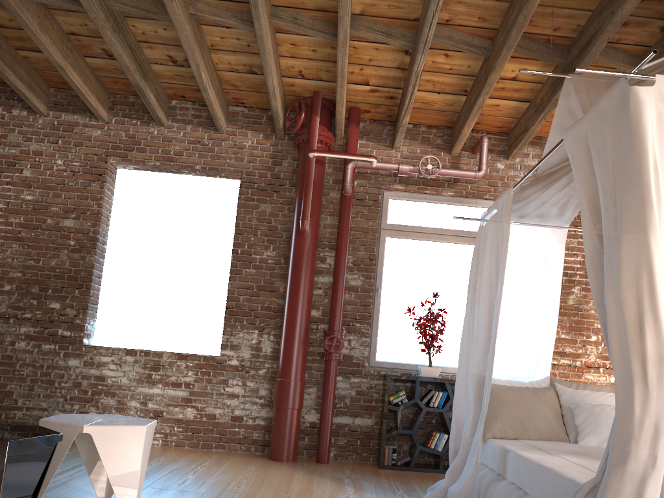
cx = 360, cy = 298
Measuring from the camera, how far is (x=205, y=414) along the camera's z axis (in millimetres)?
5384

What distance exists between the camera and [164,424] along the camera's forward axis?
211 inches

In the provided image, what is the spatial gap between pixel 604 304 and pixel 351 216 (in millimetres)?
3363

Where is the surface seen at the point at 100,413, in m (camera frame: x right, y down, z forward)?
(-2.43, 1.07, 5.34)

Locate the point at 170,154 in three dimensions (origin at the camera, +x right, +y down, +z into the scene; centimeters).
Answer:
(-189, -142, 566)

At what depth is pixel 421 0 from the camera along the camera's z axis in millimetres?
4010

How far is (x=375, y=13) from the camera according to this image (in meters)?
4.19

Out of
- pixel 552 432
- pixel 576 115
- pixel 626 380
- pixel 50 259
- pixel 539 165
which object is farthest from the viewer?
pixel 50 259

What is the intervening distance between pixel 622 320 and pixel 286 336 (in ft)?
11.4

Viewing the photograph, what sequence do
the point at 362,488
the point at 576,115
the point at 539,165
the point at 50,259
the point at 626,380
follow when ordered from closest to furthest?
the point at 626,380 → the point at 539,165 → the point at 576,115 → the point at 362,488 → the point at 50,259

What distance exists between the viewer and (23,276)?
5449 millimetres

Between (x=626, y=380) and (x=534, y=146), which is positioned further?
(x=534, y=146)

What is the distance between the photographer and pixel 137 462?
9.87ft

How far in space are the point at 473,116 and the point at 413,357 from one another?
7.58 ft

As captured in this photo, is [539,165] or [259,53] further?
[259,53]

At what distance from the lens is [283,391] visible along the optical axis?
514cm

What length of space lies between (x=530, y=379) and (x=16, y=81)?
5099mm

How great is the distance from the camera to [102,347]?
5.42 m

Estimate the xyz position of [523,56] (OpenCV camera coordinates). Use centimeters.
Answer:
(129, -192, 455)

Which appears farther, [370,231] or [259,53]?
[370,231]

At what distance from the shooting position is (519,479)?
123 inches

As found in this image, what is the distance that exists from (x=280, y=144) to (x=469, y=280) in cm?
258

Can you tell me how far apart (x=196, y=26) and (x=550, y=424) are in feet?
12.9
